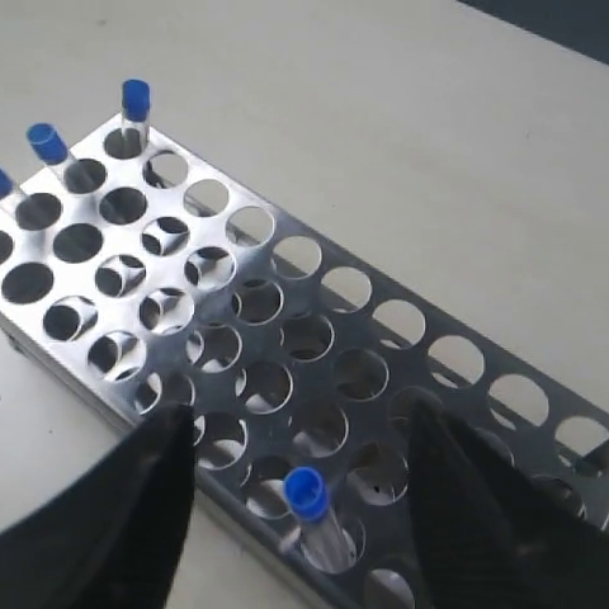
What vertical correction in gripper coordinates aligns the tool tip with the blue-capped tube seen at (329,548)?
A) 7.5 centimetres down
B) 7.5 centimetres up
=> A)
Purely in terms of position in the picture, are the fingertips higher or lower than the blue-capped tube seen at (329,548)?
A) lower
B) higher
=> B)
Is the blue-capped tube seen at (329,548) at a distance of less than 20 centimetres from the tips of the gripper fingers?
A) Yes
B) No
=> A)
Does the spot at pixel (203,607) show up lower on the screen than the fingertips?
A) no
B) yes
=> B)
